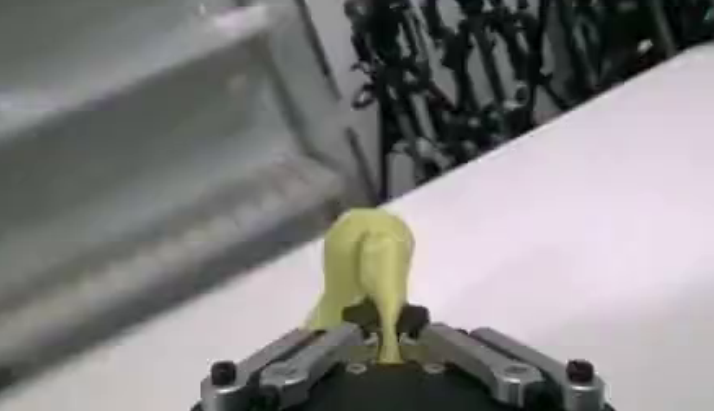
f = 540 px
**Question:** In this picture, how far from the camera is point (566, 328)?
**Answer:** Maybe 13.9 inches.

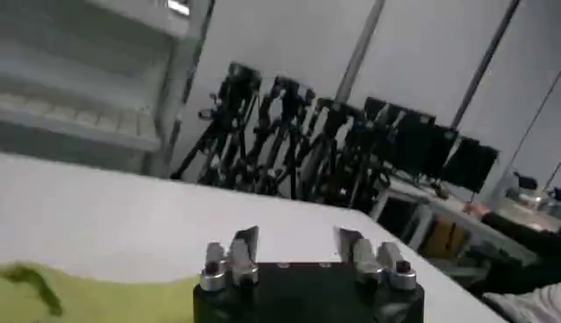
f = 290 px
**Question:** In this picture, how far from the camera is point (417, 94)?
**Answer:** Maybe 87.8 inches.

